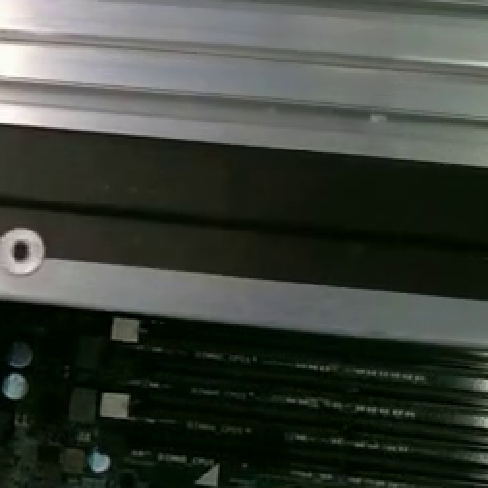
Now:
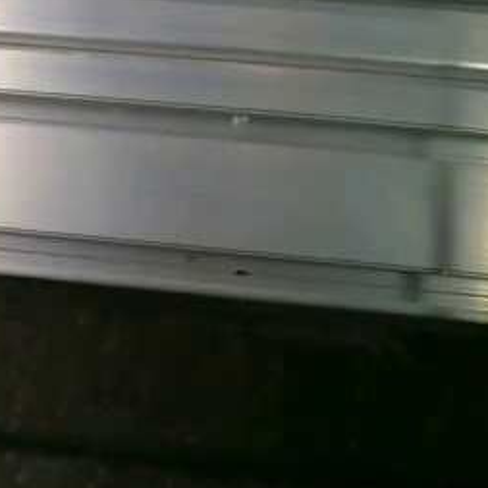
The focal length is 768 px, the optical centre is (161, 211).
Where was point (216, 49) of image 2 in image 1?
[356, 57]
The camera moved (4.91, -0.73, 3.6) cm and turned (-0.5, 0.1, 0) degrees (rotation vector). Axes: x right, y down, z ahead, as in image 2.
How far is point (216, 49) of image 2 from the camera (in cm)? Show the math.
In image 1: (356, 57)
Lens distortion: small
Without the rotation = (356, 57) rotated by (0.5, -0.1, 0) degrees = (355, 50)
Disparity in x = 355 − 216 = 139 px
Pixels from centre = 355 − 161 = 194 px
Depth = (focal length × move right − pixels from centre × move ahead) ÷ disparity = (768 × 4.91 − 194 × 3.6) ÷ 139 = (3770.88 − 698.4) ÷ 139 = 3072.48 ÷ 139 = 22.1 cm
